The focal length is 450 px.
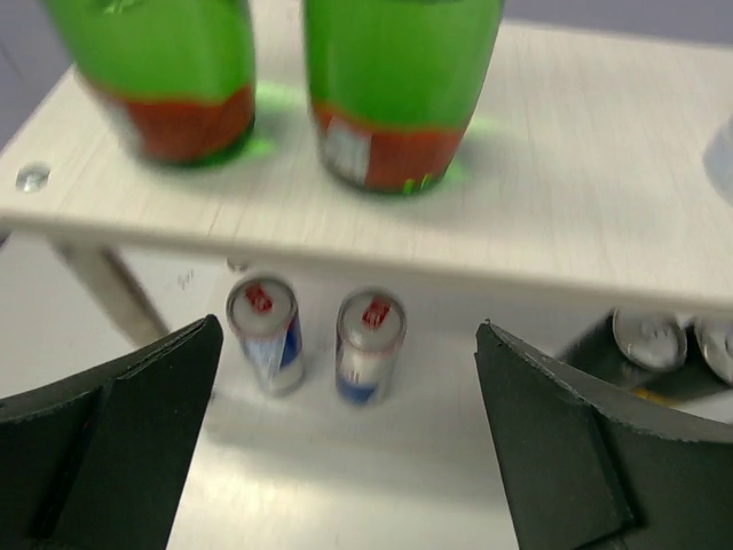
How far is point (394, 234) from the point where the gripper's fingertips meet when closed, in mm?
52

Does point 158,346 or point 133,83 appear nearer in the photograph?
point 158,346

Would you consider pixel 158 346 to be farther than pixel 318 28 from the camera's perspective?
No

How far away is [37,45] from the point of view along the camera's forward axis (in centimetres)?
53.4

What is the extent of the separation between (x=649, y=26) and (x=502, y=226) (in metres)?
0.357

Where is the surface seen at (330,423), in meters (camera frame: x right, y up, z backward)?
(-0.032, -0.135, -0.415)

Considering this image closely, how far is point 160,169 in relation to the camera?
0.193 m

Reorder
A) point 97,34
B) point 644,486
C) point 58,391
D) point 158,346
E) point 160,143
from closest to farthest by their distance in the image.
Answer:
point 644,486 → point 58,391 → point 158,346 → point 97,34 → point 160,143

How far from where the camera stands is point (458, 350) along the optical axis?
0.464m

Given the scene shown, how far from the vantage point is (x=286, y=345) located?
13.63 inches

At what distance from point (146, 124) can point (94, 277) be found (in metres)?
0.107

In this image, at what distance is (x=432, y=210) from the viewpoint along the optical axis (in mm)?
191

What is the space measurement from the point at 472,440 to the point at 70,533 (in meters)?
0.385

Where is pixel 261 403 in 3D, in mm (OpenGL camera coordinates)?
(-97, -119, -421)

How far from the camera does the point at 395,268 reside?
17.9cm

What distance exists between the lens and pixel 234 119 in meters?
0.179

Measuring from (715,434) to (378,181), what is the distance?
0.141m

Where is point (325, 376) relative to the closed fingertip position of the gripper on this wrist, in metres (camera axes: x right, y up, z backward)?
(-0.032, -0.079, -0.290)

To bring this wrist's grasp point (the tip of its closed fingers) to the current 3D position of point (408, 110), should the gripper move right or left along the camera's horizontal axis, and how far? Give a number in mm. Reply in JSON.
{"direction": "right", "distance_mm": 21}

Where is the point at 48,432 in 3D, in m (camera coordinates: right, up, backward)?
(-0.050, -0.024, -0.070)

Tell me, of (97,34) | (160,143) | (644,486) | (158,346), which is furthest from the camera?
(160,143)

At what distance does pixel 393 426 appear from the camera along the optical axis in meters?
0.417

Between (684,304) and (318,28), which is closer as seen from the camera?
(318,28)

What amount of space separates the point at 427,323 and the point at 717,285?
0.312m

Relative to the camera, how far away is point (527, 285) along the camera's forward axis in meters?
0.178

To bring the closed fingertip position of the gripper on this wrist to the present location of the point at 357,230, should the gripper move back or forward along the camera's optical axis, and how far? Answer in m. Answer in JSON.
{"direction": "forward", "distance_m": 0.033}

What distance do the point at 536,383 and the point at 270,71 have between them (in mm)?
211
